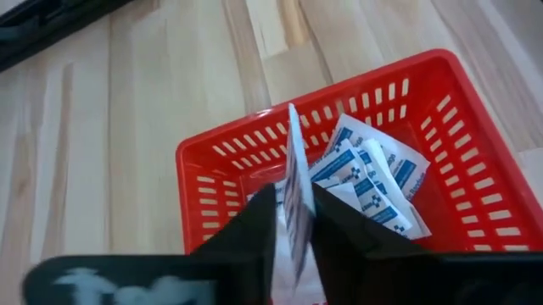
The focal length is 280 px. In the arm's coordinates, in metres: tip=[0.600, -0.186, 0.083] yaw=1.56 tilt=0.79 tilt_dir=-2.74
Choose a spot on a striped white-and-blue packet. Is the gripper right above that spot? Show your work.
Striped white-and-blue packet: pixel (340, 164)
Going straight down, the gripper lands at: (331, 218)
Error right in the image ~ 0.013 m
Error up in the image ~ 0.024 m
Image right, in the arm's axes = (cos(yaw), sin(yaw)) = (cos(1.56), sin(1.56)) = (0.011, 1.000)
Image up, in the arm's axes = (-sin(yaw), cos(yaw)) = (-1.000, 0.011)
Move = error right * image right + error up * image up = 0.013 * (0.011, 1.000) + 0.024 * (-1.000, 0.011) = (-0.024, 0.013) m
Target = tip + move = (0.600, -0.186) + (-0.024, 0.013) = (0.576, -0.173) m
Distance to move = sqrt((-0.024)**2 + 0.013**2) = 0.027 m
Lined up (within 0.02 m)? 0.027 >= 0.02, so no
